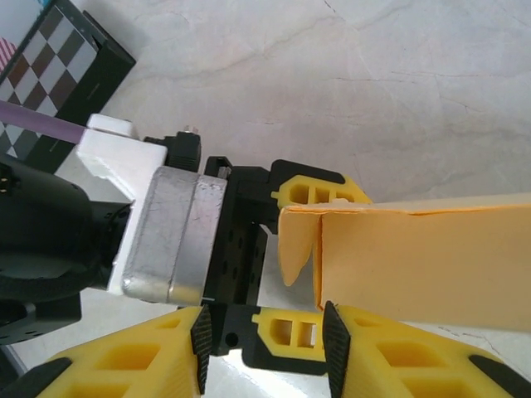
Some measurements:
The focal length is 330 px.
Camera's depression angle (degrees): 60 degrees
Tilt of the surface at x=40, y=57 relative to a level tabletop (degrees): 1 degree
